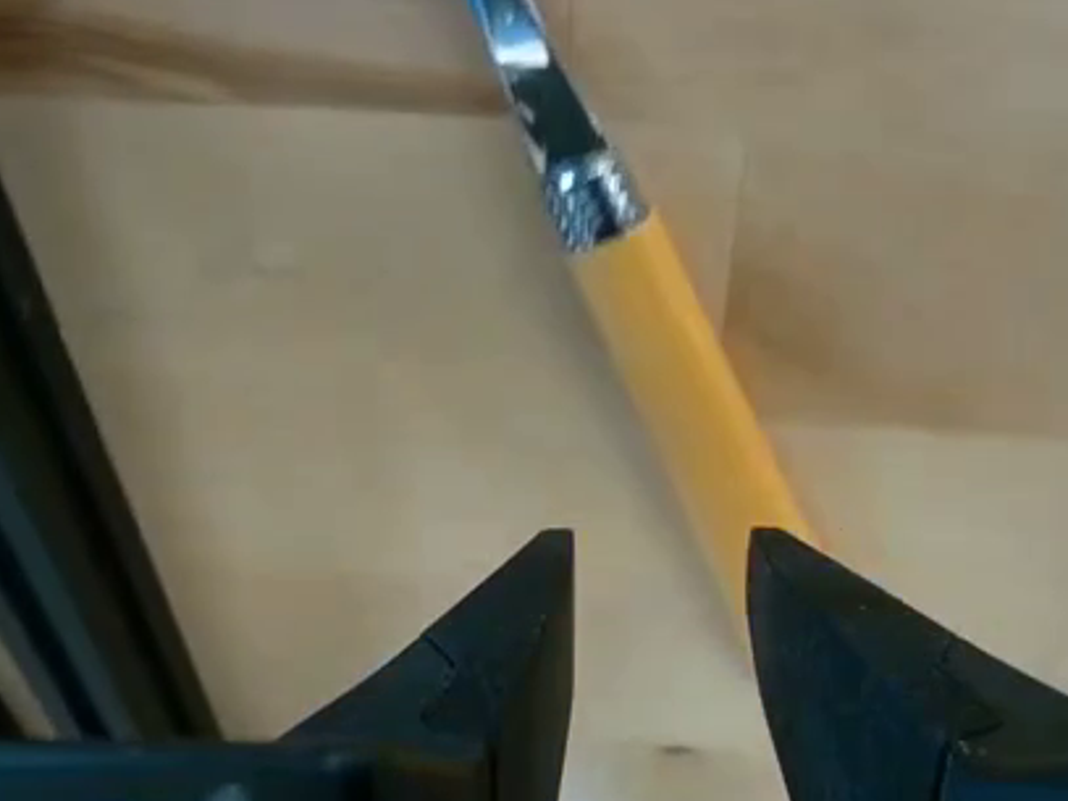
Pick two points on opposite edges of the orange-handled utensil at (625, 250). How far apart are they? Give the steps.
Physical span ≈ 1.4 cm
Endpoints: (576, 276), (667, 229)
Span in pixels = √((667 - 576)² + (276 - 229)²) = 102 px
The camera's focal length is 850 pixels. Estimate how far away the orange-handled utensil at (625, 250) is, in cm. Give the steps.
Distance = focal length × physical span / span in pixels = 850 × 1.4 / 102 = 11.7 cm
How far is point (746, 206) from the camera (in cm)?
11.4
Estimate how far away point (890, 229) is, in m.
0.11
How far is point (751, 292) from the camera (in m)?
0.12
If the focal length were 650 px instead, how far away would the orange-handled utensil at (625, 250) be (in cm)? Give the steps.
Distance = focal length × physical span / span in pixels = 650 × 1.4 / 102 = 8.9 cm
